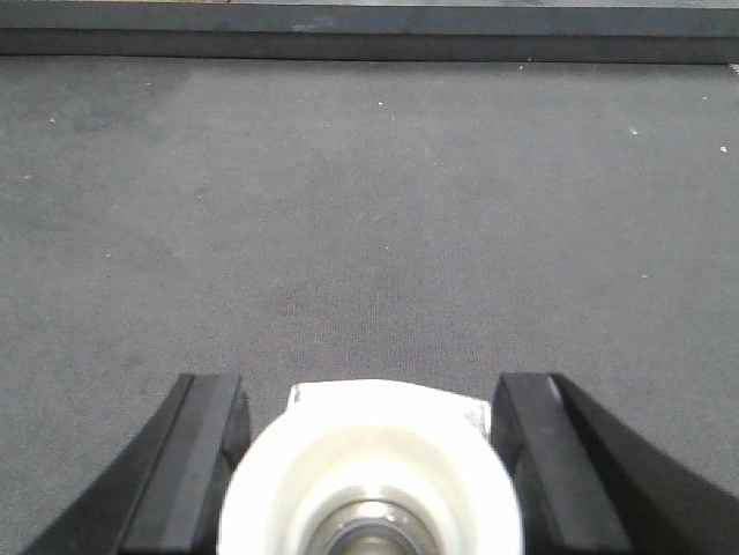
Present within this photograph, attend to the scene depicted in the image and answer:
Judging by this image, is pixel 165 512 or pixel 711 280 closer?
pixel 165 512

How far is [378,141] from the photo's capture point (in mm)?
664

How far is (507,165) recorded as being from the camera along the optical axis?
630 millimetres

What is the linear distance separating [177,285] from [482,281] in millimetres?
269

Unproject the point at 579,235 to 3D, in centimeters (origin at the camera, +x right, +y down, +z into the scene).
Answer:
(20.2, -2.3, 55.0)

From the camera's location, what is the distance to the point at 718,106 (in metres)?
0.715

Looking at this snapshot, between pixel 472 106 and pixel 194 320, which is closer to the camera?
pixel 194 320

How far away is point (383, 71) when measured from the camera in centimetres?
78.2

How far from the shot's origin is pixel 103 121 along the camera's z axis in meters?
0.689

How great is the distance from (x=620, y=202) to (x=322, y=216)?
302 mm

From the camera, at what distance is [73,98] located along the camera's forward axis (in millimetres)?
728

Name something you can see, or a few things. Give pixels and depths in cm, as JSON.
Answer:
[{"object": "white-rimmed valve", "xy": [370, 474], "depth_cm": 9.9}]

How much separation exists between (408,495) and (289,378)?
0.332 meters

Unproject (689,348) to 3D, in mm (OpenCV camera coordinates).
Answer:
(250, 70, 448)

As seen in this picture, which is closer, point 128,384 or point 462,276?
point 128,384

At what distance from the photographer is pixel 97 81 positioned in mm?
764

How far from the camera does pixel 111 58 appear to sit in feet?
2.723

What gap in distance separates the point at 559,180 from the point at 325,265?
274 millimetres
